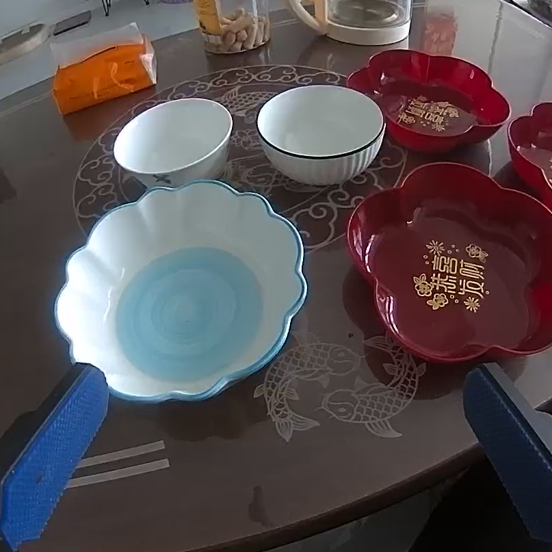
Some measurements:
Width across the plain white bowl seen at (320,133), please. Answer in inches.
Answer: 4.2 inches
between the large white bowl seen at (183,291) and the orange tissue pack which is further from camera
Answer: The orange tissue pack
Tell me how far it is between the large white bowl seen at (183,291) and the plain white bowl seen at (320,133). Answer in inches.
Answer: 7.6 inches
